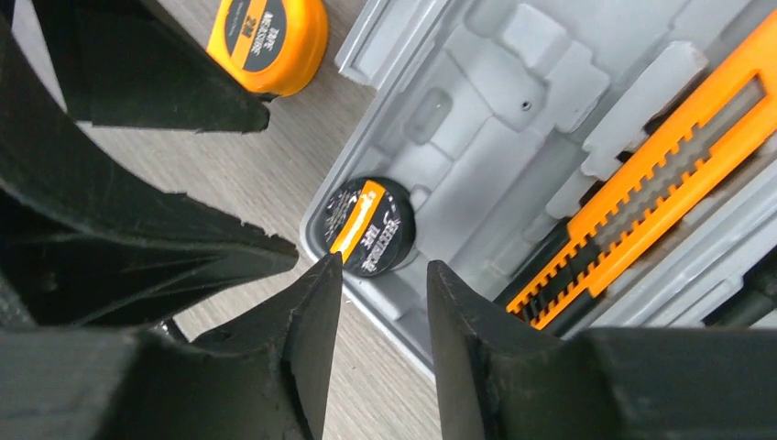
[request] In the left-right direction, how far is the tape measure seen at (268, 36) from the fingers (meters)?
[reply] Left 0.056 meters
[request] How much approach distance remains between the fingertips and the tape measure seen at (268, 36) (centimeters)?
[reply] Approx. 10.6 centimeters
